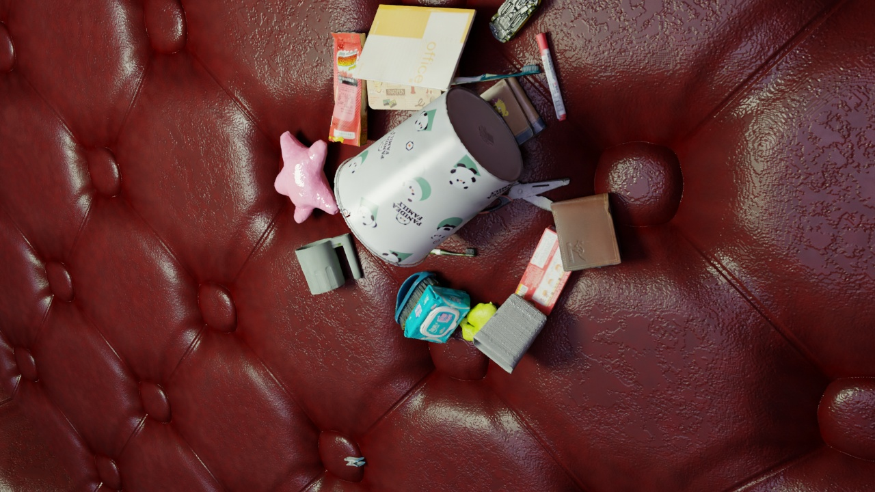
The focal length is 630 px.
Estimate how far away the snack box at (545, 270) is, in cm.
113.2
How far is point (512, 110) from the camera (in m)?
1.068
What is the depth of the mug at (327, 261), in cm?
135.9
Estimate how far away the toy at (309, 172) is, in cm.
132.6
